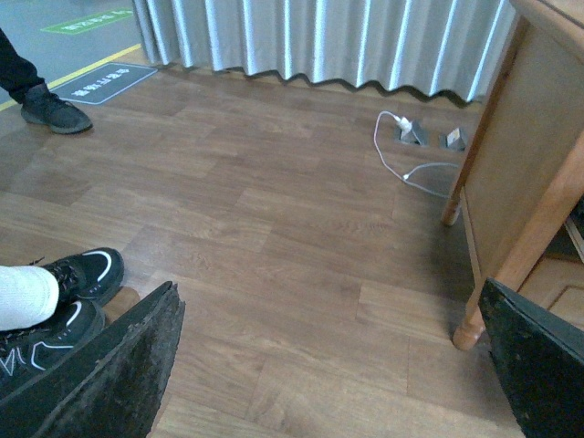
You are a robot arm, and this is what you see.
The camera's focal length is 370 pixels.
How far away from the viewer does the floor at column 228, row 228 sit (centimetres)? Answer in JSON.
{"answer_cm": 91.8}

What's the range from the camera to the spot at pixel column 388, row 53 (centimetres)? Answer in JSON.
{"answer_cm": 151.1}

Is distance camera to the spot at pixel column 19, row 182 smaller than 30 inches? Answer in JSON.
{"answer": false}

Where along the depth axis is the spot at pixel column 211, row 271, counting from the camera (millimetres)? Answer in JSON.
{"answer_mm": 806}

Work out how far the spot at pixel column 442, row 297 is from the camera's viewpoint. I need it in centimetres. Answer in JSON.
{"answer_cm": 76.1}

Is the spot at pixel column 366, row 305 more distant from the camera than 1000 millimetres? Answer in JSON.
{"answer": false}

